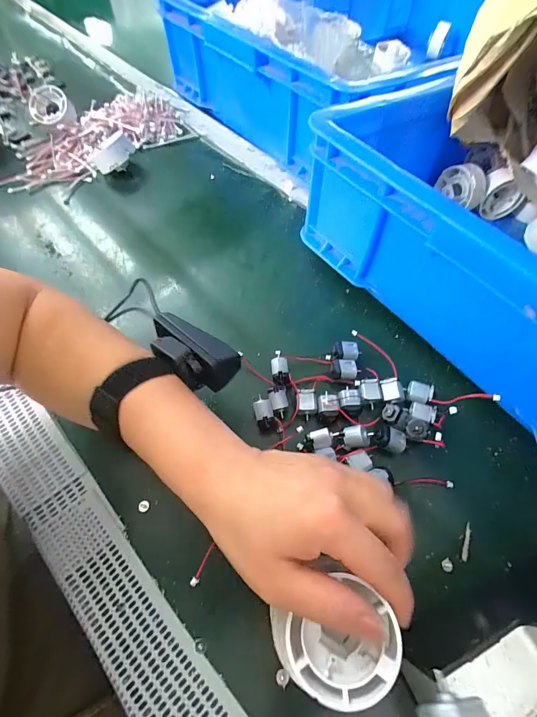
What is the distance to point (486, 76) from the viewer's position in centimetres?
29.8

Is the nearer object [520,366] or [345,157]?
[520,366]

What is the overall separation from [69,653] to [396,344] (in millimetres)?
371

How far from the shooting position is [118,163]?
0.466m

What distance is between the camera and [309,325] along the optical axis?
1.209ft

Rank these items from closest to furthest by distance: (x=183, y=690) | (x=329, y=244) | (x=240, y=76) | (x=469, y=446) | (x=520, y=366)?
(x=183, y=690) → (x=520, y=366) → (x=469, y=446) → (x=329, y=244) → (x=240, y=76)

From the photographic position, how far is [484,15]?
325 millimetres

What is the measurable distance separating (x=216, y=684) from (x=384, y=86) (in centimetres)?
51.6

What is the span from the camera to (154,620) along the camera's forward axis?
233mm

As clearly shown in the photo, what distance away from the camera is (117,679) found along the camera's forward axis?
0.706ft

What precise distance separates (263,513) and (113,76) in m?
0.734

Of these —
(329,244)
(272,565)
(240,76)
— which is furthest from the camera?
(240,76)

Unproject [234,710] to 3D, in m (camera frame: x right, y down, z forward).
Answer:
(-0.021, 0.221, 0.208)

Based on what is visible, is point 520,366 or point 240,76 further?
point 240,76

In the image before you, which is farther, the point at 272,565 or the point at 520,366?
the point at 520,366

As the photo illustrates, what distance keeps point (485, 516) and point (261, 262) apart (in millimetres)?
333

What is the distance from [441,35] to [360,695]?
99.4 centimetres

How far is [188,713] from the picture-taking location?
20.8cm

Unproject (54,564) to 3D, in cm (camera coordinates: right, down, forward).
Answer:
(-15.5, 15.0, 24.9)

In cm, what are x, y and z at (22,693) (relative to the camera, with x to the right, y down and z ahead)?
(-15.9, 21.7, 22.0)

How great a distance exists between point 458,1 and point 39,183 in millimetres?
894

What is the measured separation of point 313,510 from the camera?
0.158 meters

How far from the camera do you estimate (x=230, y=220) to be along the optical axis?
0.447 meters
